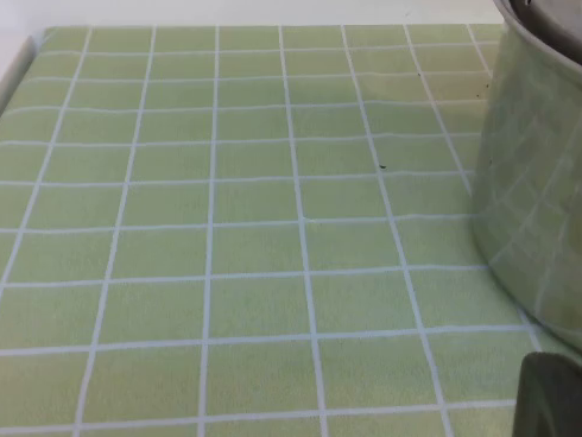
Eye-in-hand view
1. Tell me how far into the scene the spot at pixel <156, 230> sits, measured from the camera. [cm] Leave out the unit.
36.8
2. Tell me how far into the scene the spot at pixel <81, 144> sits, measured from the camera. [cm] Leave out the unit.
43.2
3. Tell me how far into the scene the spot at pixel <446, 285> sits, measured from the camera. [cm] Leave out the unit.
33.8
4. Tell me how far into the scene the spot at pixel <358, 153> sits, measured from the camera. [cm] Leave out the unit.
42.7
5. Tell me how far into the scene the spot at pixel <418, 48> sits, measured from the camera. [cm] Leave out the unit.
53.9
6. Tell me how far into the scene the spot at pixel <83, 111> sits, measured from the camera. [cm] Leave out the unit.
46.2
